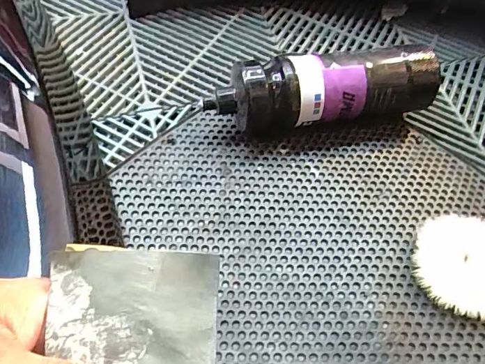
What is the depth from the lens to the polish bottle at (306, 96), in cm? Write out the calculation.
Edges: (202, 105), (441, 70)
Real size across the line of sight ≈ 28.8 cm
Size in pixels = √((441 - 202)² + (105 - 70)²) = 242 px
Focal length ≈ 420 px
Distance = focal length · real size / size in pixels = 420 · 28.8 / 242 = 50.0 cm
